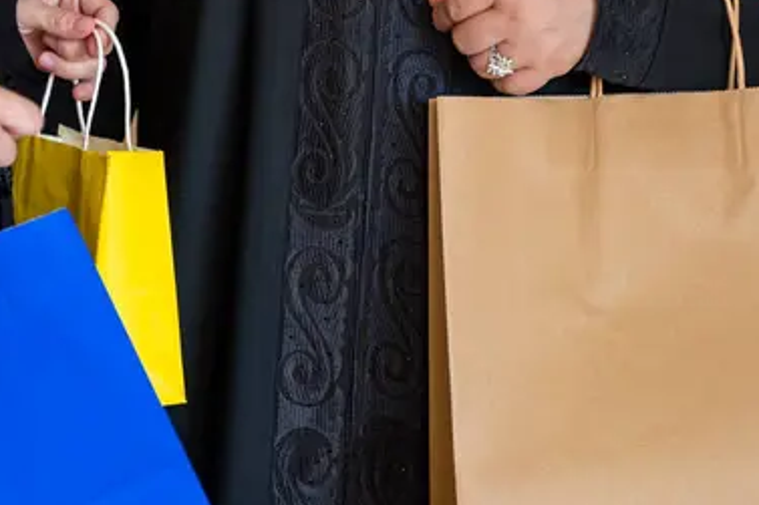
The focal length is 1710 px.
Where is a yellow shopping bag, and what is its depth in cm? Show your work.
Position in the image: (113, 224)
Opposite edges: (53, 79), (182, 401)
Apparent span = √((182 − 53)² + (401 − 79)²) = 347 px
Actual span ≈ 21.4 cm
Depth = focal length × actual span / apparent span = 1710 × 21.4 / 347 = 105.5 cm
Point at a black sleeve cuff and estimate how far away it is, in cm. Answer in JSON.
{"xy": [629, 5], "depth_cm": 108.3}
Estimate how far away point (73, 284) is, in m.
0.942
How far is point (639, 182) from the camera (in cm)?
105.5
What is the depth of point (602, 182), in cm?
105.7
